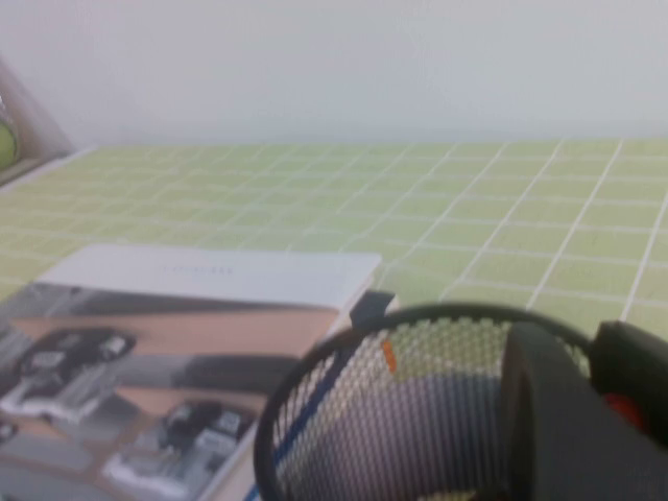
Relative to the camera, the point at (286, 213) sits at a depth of 55.4cm.
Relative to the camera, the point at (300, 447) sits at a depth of 19.3cm.
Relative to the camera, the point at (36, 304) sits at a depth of 34.3cm.
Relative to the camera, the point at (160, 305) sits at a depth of 31.1cm.
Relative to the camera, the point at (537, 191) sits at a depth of 49.7cm.
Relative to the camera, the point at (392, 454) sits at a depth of 20.9cm.
